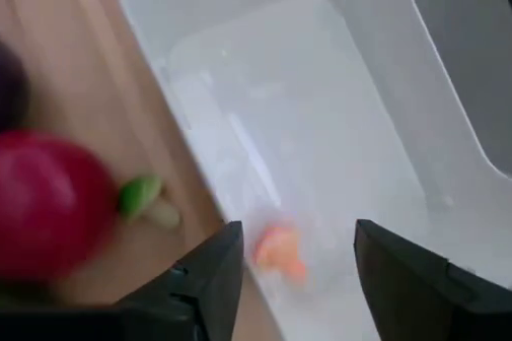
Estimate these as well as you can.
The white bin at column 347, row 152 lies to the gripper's right.
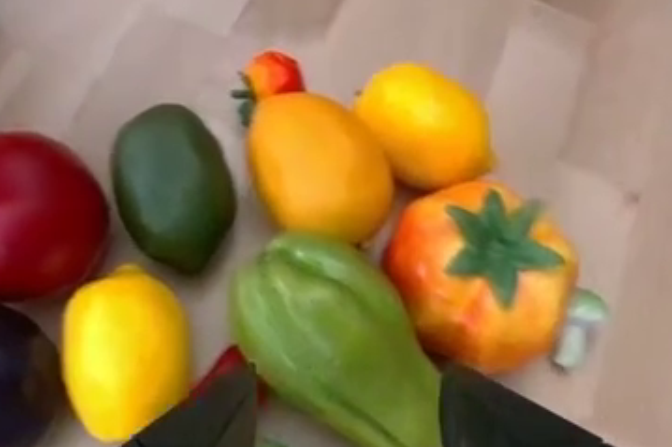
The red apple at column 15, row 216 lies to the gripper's left.
